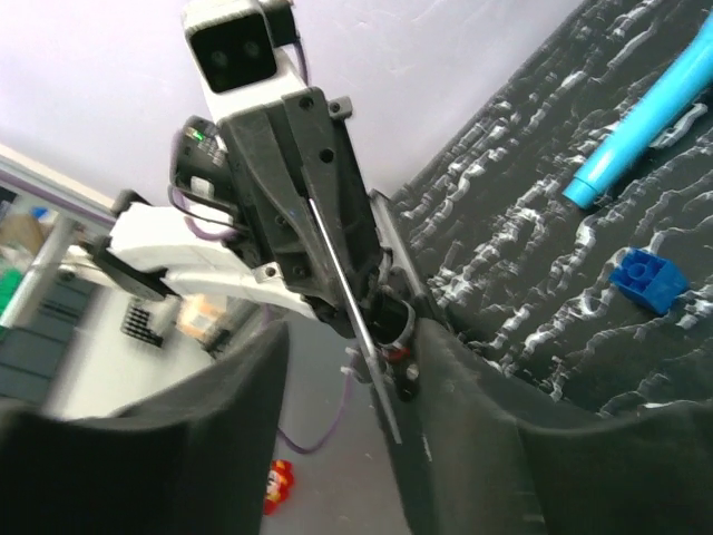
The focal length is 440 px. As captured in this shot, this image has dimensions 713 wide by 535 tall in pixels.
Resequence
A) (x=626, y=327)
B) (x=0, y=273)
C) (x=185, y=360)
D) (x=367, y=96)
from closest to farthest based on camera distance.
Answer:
(x=626, y=327)
(x=367, y=96)
(x=0, y=273)
(x=185, y=360)

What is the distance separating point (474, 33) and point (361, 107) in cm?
19.9

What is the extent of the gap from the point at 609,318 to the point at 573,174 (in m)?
0.180

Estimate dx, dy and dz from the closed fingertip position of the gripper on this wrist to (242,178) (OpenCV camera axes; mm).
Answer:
(-64, -72, 98)

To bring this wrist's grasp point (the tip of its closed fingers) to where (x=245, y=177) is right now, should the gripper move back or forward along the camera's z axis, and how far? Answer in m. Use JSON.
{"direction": "forward", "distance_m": 0.093}

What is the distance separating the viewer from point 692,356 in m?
0.320

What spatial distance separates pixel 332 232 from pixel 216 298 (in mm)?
933

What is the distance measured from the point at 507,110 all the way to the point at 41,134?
70.0 centimetres

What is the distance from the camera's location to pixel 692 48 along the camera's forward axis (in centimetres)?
39.3

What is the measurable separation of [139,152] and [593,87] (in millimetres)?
657

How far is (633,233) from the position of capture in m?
0.397

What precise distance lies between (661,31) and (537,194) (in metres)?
0.216

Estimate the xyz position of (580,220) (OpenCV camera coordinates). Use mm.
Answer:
(230, -53, 446)

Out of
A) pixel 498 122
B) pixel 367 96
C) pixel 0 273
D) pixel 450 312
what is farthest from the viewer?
pixel 0 273

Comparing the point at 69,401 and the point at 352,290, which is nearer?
the point at 352,290

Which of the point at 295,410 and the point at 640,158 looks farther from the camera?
the point at 295,410

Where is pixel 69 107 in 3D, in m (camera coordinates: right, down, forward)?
(-0.430, -0.246, 0.646)

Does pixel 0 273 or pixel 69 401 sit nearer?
pixel 69 401

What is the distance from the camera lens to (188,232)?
0.433m

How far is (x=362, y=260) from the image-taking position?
24.3 cm

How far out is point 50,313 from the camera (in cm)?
242.0

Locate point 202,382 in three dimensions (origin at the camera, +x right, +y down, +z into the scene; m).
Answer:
(-0.032, 0.023, 0.089)

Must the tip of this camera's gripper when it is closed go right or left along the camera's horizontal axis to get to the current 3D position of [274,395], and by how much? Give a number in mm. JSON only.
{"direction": "left", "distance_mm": 21}

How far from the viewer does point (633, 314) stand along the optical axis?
365mm

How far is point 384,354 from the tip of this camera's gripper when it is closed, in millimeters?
432

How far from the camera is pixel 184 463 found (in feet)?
0.186

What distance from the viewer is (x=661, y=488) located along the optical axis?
0.114ft
